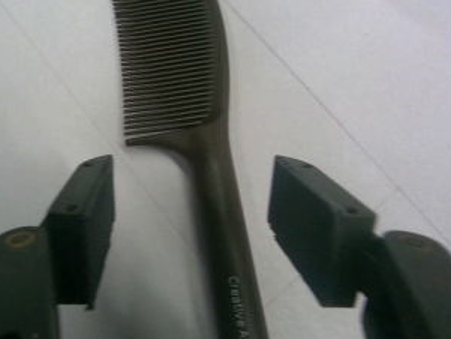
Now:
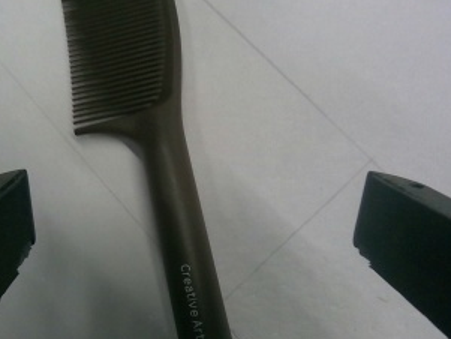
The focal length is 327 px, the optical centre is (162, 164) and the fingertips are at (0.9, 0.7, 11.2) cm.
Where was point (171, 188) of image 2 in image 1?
[220, 204]
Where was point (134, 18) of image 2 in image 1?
[187, 39]
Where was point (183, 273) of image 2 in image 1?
[231, 285]
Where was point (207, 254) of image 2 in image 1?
[250, 267]
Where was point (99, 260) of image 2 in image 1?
[141, 268]
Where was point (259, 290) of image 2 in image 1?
[292, 304]
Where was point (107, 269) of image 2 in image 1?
[148, 277]
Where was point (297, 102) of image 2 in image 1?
[332, 130]
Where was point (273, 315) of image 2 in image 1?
[304, 329]
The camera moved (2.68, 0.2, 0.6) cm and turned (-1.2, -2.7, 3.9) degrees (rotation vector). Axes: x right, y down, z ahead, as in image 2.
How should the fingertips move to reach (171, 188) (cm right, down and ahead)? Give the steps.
In image 1: (220, 204)
Lens distortion: small
Corrected for the turn = (220, 204) rotated by (1.2, 2.7, -3.9) degrees = (238, 193)
Shift in x = 238 − 171 = 67 px
Pixels from centre = 238 − 162 = 76 px
Depth = (focal length × move right − pixels from centre × move ahead) ÷ shift = (327 × 2.68 − 76 × 0.6) ÷ 67 = (876.36 − 45.6) ÷ 67 = 830.76 ÷ 67 = 12.4 cm
Right of the camera = (x − centre x) × depth ÷ focal length = (171 − 162) × 12.4 ÷ 327 = 0.3 cm
Down from the camera = (y − centre y) × depth ÷ focal length = (188 − 164) × 12.4 ÷ 327 = 0.9 cm
From the fingertips = (right, down, depth) − fingertips = (0.3, 0.9, 12.4) − (0.9, 0.7, 11.2) = (-0.6, 0.2, 1.2) cm
If I closed now, would that point be between the fingertips? maybe
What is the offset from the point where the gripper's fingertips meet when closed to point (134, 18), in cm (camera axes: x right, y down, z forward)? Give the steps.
In image 1: (187, 39)
Lens distortion: small
Corrected for the turn = (187, 39) rotated by (1.2, 2.7, -3.9) degrees = (194, 29)
Shift in x = 194 − 134 = 60 px
Pixels from centre = 194 − 162 = 32 px
Depth = (focal length × move right − pixels from centre × move ahead) ÷ shift = (327 × 2.68 − 32 × 0.6) ÷ 60 = (876.36 − 19.2) ÷ 60 = 857.16 ÷ 60 = 14.3 cm
Right of the camera = (x − centre x) × depth ÷ focal length = (134 − 162) × 14.3 ÷ 327 = -1.2 cm
Down from the camera = (y − centre y) × depth ÷ focal length = (18 − 164) × 14.3 ÷ 327 = -6.4 cm
From the fingertips = (right, down, depth) − fingertips = (-1.2, -6.4, 14.3) − (0.9, 0.7, 11.2) = (-2.1, -7.1, 3.1) cm
If I closed now, would that point be between the fingertips? no
